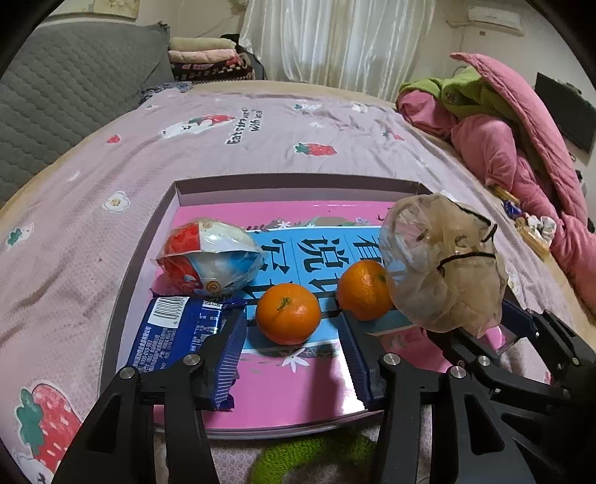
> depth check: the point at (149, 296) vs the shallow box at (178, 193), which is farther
The shallow box at (178, 193)
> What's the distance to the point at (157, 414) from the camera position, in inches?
Approximately 3.4 inches
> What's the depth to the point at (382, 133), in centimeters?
Approximately 48.8 centimeters
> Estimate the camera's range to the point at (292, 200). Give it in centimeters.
Approximately 24.6 centimeters
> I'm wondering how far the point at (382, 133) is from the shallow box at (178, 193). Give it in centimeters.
Approximately 49.6 centimeters
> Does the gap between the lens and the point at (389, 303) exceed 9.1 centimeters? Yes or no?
Yes
